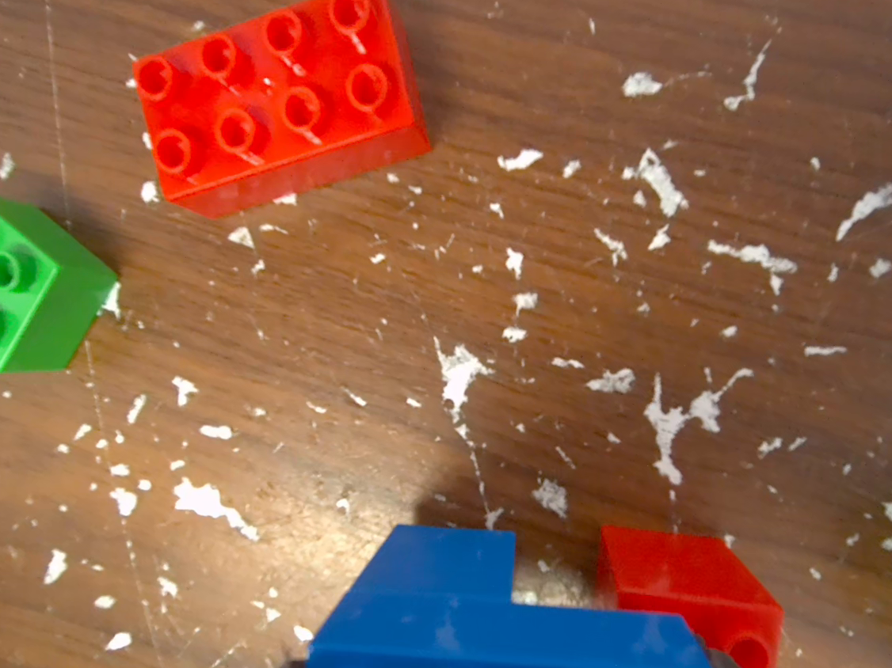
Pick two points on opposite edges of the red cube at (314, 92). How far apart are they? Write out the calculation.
True size ≈ 6.3 cm
Edge pixels: (151, 144), (410, 62)
Apparent size = √((410 - 151)² + (144 - 62)²) = 272 px
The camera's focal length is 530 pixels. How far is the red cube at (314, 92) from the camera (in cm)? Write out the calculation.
Distance from the camera = focal length · true size / apparent size = 530 · 6.3 / 272 = 12.3 cm
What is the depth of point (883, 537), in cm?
13.3
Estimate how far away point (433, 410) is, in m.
0.143
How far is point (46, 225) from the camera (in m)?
0.144
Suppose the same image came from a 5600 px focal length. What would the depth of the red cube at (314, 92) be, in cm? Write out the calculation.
Distance from the camera = focal length · true size / apparent size = 5600 · 6.3 / 272 = 129.7 cm
